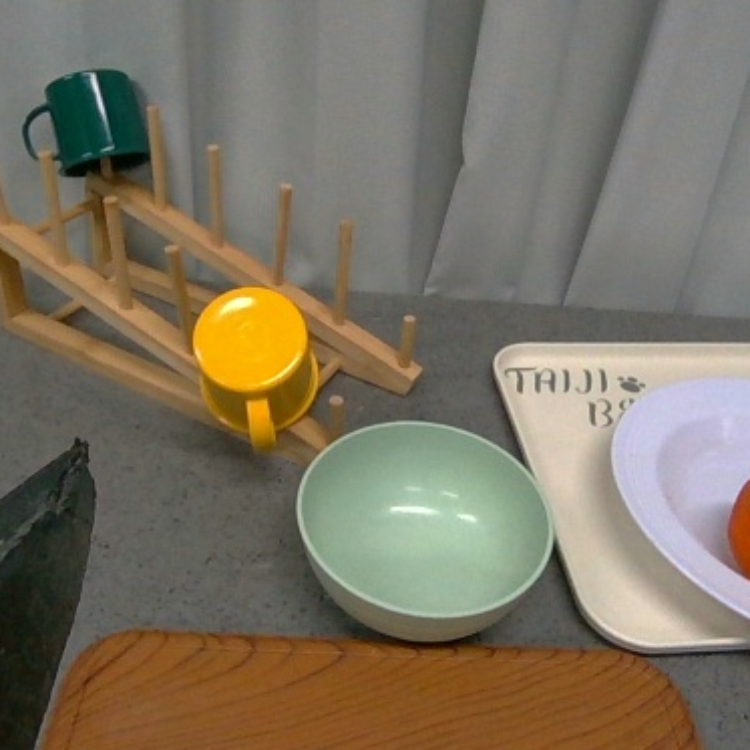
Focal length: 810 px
Q1. How far from the camera would you say the wooden board @ <368, 724> is?
A1. 36.9 cm.

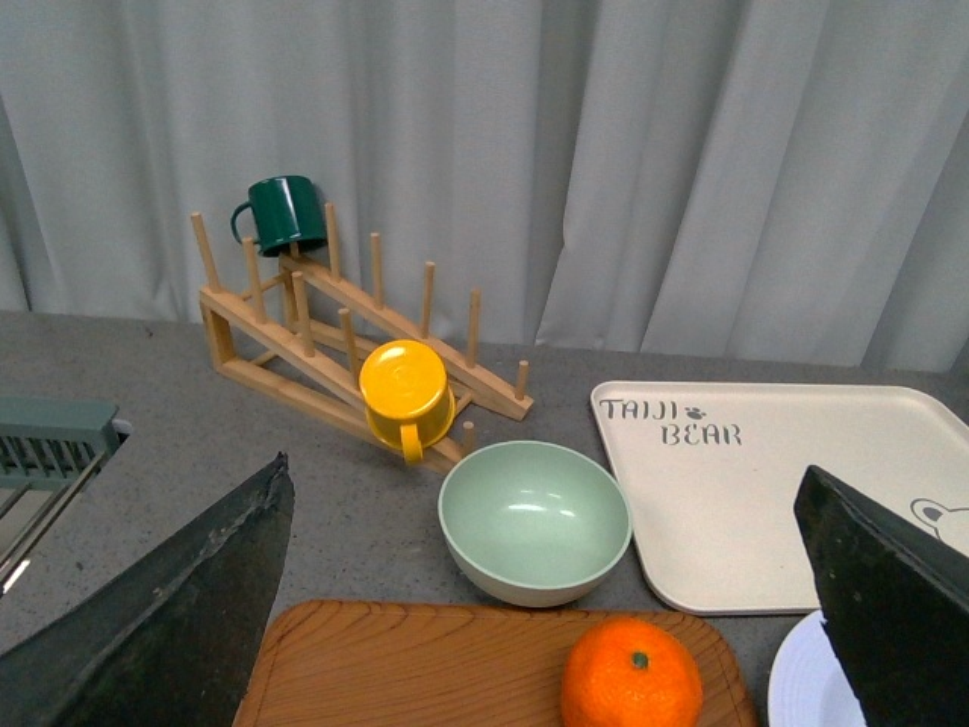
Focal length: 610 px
Q2. How far from the camera would you say the orange is?
A2. 30.3 cm.

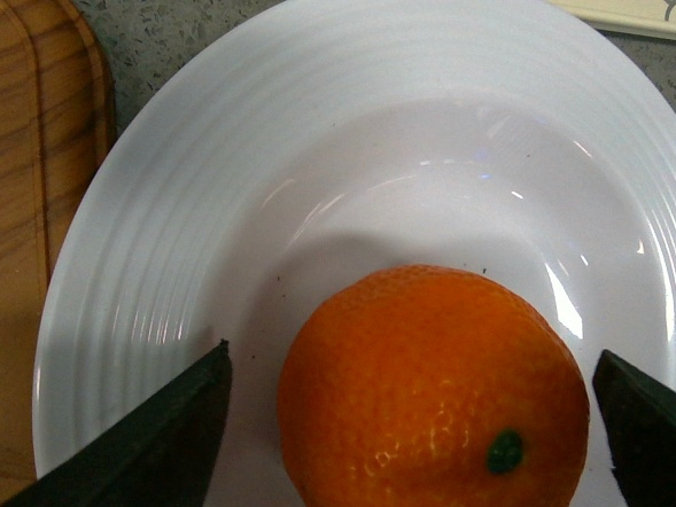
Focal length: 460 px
Q3. How far from the camera would you say the orange is?
A3. 8.4 cm.

